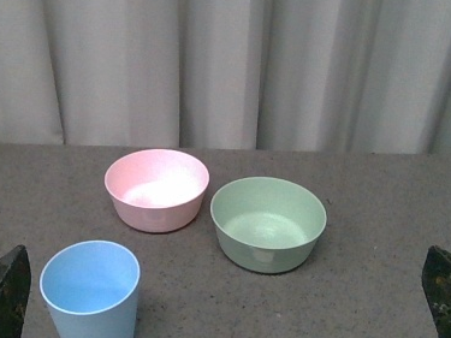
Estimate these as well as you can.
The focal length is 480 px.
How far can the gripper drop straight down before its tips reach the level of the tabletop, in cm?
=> 27.9
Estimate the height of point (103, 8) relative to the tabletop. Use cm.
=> 20.4
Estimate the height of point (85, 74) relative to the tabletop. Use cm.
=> 11.1
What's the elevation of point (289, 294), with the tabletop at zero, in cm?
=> 0.0
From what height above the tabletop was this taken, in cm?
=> 34.9
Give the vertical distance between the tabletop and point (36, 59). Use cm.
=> 13.7
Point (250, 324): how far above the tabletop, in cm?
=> 0.0
